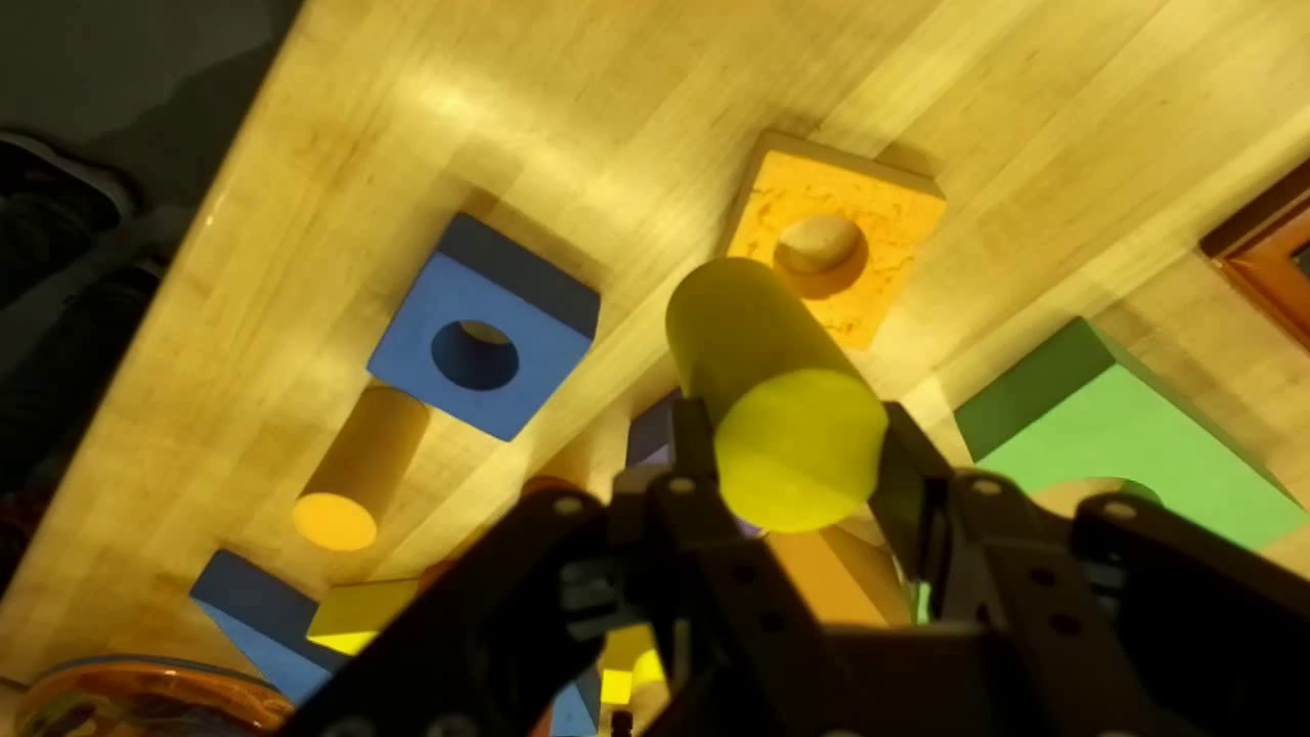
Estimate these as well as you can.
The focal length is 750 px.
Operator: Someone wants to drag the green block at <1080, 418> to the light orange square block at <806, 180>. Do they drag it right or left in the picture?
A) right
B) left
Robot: B
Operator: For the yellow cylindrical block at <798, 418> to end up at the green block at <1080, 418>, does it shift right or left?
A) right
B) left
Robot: A
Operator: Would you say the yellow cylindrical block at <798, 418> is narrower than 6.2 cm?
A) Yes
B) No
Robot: A
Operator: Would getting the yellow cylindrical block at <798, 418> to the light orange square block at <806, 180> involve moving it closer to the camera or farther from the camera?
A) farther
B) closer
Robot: A
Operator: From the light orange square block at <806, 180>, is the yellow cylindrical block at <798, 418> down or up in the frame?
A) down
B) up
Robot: A
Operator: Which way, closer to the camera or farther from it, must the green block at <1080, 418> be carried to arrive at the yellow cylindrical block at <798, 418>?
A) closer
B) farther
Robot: A
